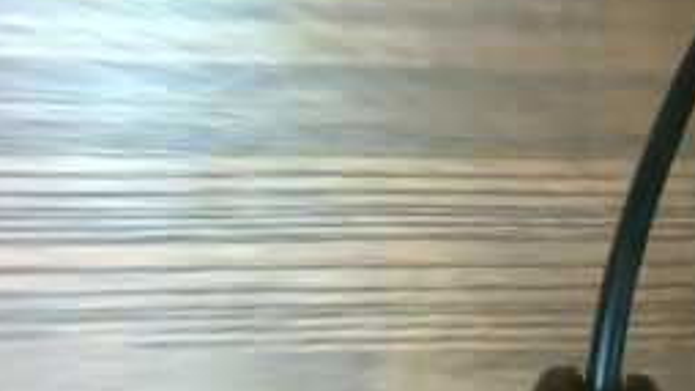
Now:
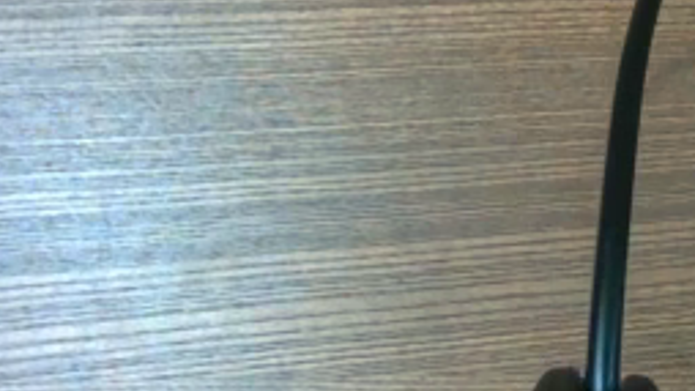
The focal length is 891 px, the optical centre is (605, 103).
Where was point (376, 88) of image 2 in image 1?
out of view
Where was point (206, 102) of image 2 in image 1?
out of view
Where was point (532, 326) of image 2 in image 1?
out of view
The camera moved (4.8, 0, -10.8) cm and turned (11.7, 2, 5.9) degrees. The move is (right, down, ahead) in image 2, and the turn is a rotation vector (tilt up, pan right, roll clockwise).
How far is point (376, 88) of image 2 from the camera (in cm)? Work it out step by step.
Same point in image 1: out of view, so can't triangulate
Estimated depth ~ 25.3 cm
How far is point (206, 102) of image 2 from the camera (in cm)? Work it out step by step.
Same point in image 1: out of view, so can't triangulate
Estimated depth ~ 24.6 cm
